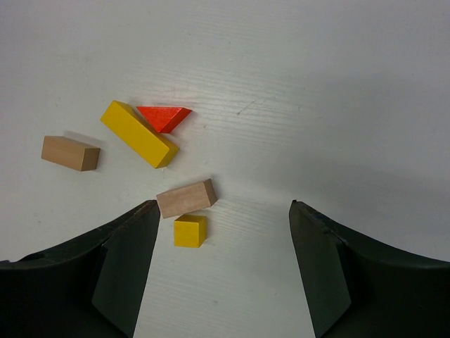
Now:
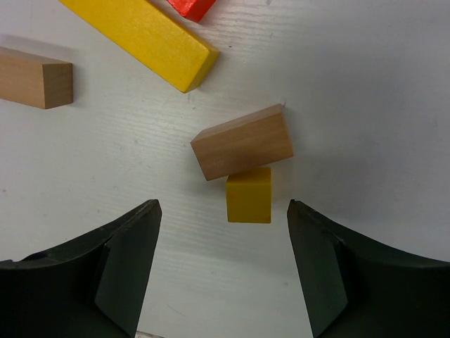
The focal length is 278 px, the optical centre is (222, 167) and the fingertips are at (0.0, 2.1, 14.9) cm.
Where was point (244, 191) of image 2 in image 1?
[184, 226]
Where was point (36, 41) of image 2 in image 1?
[83, 135]
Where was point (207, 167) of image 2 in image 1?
[164, 210]
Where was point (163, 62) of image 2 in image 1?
[146, 152]
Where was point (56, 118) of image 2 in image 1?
[84, 178]
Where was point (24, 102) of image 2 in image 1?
[70, 166]
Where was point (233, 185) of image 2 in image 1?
[179, 222]
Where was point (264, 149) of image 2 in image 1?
[196, 201]
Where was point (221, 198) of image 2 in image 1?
[170, 230]
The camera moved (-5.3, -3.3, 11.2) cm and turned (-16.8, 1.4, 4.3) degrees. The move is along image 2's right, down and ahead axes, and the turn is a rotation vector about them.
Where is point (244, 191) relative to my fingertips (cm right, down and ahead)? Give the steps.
Match in image 1: (184, 226)
Lens distortion: small
With the camera's turn undone = (184, 226) rotated by (16.8, -1.4, -4.3) degrees = (179, 147)
Shift in x = 179 - 244 = -65 px
Pixels from centre = 179 - 222 = -43 px
Depth = (focal length * move right - pixels from centre * move ahead) / shift = (278 * (-5.3) - (-43) * 11.2) / (-65) = (-1473.4 - (-481.6)) / (-65) = -991.8 / (-65) = 15.3 cm
Right of the camera = (x - centre x) * depth / focal length = (244 - 222) * 15.3 / 278 = 1.2 cm
Down from the camera = (y - centre y) * depth / focal length = (191 - 167) * 15.3 / 278 = 1.3 cm
Offset = (right, down, depth) - fingertips = (1.2, 1.3, 15.3) - (0.0, 2.1, 14.9) = (1.2, -0.8, 0.4) cm
Between the fingers? maybe
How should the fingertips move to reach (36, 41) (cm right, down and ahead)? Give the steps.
Match in image 1: (83, 135)
Lens distortion: small
With the camera's turn undone = (83, 135) rotated by (16.8, -1.4, -4.3) degrees = (58, 58)
Shift in x = 58 - 36 = 22 px
Pixels from centre = 58 - 222 = -164 px
Depth = (focal length * move right - pixels from centre * move ahead) / shift = (278 * (-5.3) - (-164) * 11.2) / 22 = (-1473.4 - (-1836.8)) / 22 = 363.4 / 22 = 16.5 cm
Right of the camera ≈ -11.2 cm
Down from the camera ≈ -7.6 cm
Offset = (right, down, depth) - fingertips = (-11.2, -7.6, 16.5) - (0.0, 2.1, 14.9) = (-11.2, -9.7, 1.6) cm
Between the fingers? no
